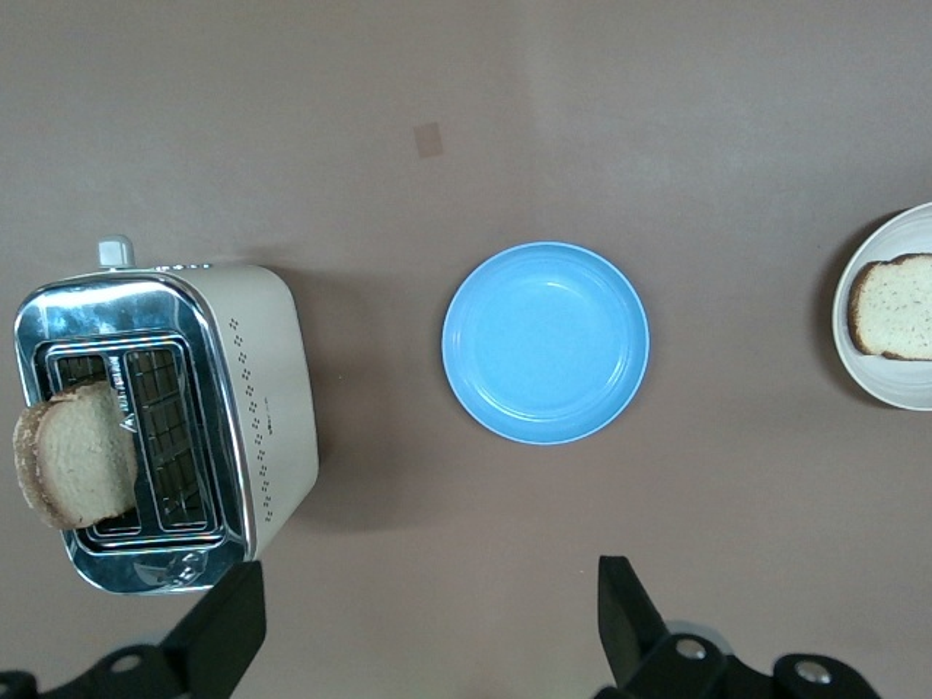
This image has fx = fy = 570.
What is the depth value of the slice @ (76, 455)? The depth is 392 mm.
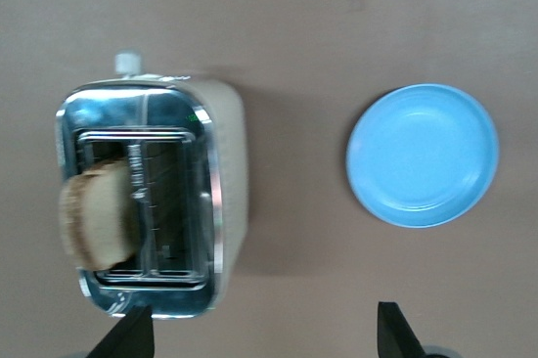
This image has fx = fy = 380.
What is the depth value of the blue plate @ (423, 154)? The depth is 519 mm.
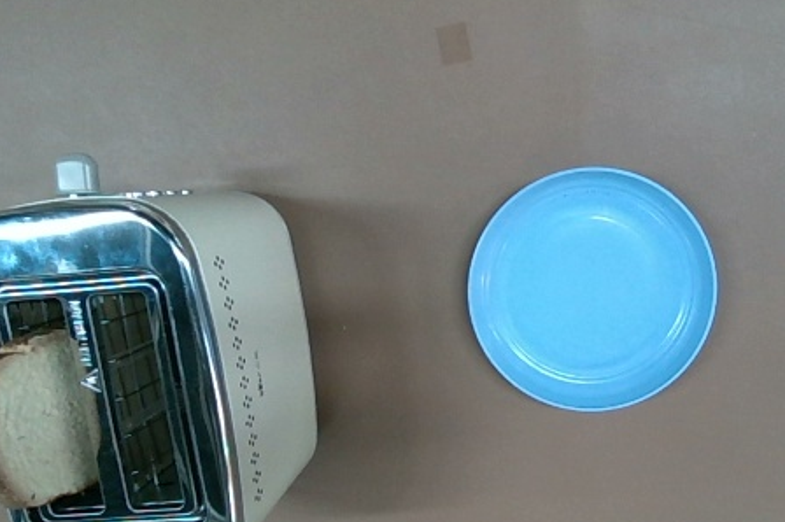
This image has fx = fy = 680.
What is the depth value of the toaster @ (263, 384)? The depth is 467 mm.
